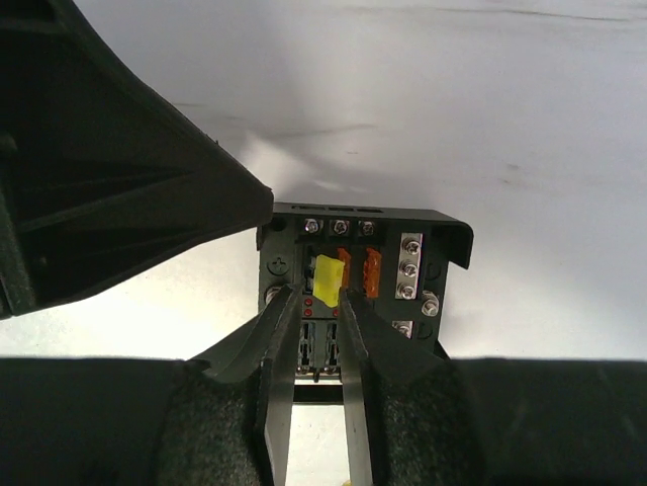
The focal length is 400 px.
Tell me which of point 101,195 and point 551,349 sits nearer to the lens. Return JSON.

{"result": "point 101,195"}

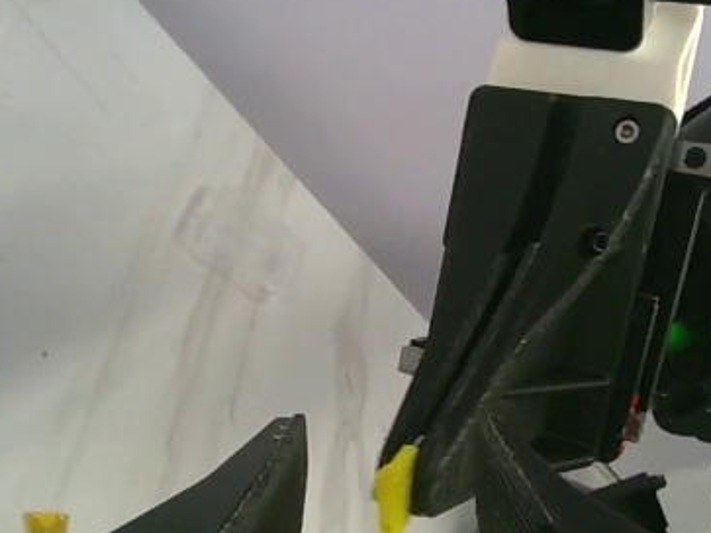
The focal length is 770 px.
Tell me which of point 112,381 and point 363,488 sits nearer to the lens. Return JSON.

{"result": "point 112,381"}

